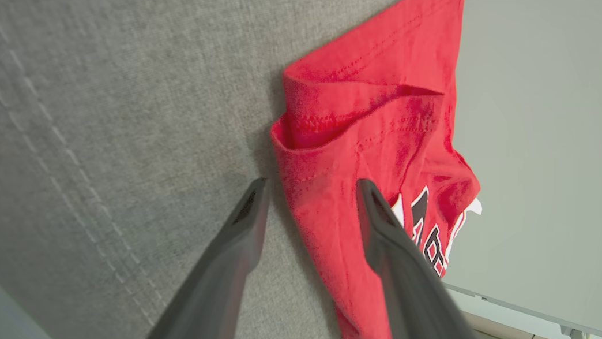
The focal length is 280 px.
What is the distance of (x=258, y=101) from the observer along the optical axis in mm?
95

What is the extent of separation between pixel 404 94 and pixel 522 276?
81.1cm

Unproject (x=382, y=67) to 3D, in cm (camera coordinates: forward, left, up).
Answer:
(13.6, -4.0, 4.9)

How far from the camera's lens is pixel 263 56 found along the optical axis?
9.2 cm

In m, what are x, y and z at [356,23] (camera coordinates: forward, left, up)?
(0.124, -0.025, 0.064)

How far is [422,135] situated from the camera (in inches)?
5.87

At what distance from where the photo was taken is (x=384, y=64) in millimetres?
136

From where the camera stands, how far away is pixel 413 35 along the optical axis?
155 mm

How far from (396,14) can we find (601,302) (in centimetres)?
90.2

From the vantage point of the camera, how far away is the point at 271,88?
0.098 meters

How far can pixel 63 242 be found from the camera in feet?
0.233

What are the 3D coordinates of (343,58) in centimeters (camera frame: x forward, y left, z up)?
(11.5, -1.7, 4.5)

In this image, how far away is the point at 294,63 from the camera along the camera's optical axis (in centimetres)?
10.2

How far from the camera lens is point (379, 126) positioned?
0.131m
